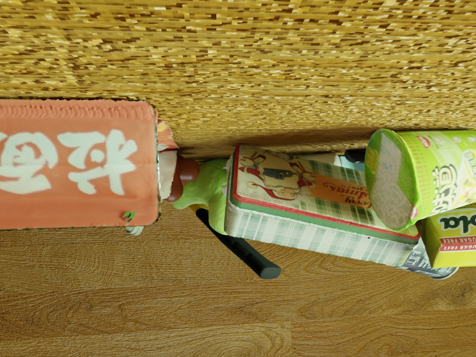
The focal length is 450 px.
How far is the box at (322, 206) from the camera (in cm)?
49.9
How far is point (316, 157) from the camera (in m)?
0.56
